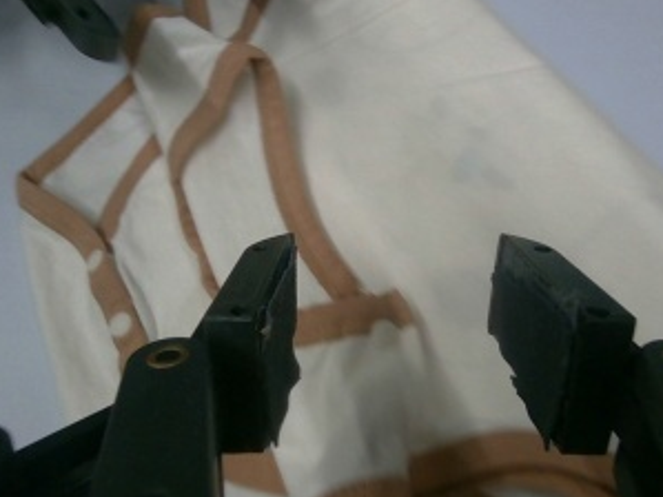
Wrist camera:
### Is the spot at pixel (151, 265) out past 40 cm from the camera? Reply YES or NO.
NO

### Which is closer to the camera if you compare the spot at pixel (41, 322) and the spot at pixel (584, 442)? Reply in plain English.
Of the spot at pixel (41, 322) and the spot at pixel (584, 442), nearest the camera position is the spot at pixel (584, 442).

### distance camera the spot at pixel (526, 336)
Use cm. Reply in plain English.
Seen from the camera, the spot at pixel (526, 336) lies at a depth of 8.3 cm.

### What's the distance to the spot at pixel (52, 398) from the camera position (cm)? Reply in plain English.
The camera is separated from the spot at pixel (52, 398) by 17.1 cm.

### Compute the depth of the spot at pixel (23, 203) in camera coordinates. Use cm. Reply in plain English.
The range from the camera to the spot at pixel (23, 203) is 20.8 cm.

